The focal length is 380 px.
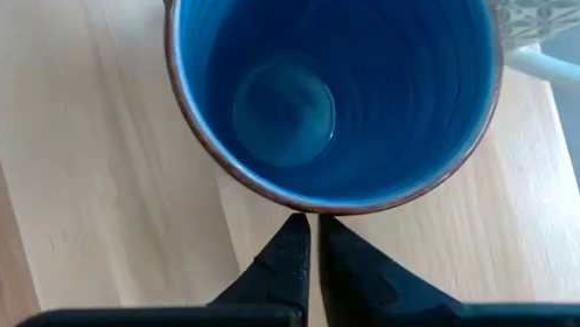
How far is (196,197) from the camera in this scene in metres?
0.23

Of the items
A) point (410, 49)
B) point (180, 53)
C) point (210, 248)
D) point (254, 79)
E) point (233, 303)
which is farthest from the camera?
point (210, 248)

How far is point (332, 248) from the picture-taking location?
8.5 centimetres

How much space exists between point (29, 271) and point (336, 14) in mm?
218

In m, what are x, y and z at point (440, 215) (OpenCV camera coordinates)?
(0.082, 0.028, 0.207)

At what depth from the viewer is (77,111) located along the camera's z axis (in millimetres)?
221

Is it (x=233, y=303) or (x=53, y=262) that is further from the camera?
(x=53, y=262)

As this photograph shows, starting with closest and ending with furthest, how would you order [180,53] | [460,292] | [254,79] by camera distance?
[180,53] < [254,79] < [460,292]

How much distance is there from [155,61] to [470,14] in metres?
0.18

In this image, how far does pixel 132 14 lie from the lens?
22.8 centimetres

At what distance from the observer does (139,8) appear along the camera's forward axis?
0.752 feet

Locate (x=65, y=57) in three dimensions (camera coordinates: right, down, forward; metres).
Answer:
(-0.134, -0.063, 0.221)

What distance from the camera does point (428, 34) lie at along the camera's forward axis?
114mm

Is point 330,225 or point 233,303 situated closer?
point 233,303

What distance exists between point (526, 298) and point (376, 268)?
0.628 ft

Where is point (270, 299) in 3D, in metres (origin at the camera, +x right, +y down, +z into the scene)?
(-0.003, 0.022, 0.060)

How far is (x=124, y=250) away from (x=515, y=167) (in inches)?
9.09

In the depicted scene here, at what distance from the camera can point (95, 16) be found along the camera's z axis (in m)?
0.23

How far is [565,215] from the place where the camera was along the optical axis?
21.9 cm

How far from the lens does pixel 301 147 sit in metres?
0.17

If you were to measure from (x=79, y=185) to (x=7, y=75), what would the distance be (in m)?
0.08

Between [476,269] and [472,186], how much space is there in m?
0.04
